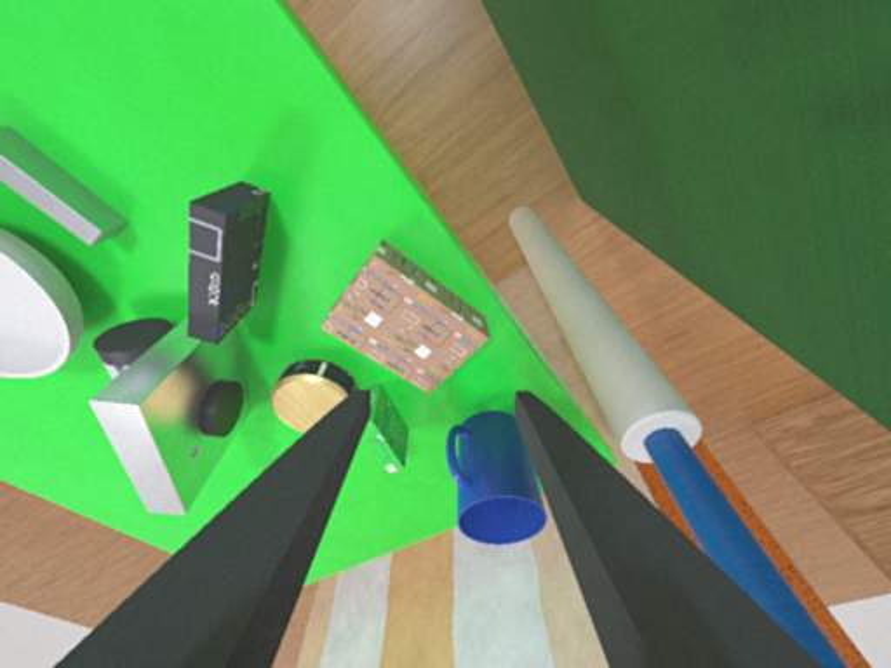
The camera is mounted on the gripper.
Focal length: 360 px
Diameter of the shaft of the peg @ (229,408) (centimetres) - 5.3 centimetres
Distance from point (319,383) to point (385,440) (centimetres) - 8.8 centimetres
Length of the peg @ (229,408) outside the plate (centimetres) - 1.3 centimetres
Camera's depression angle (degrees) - 57°
